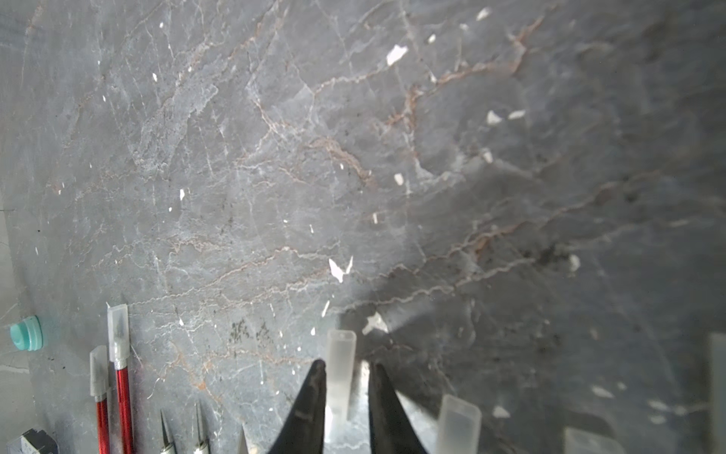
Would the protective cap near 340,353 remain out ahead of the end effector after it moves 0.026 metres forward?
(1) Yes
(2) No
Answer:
2
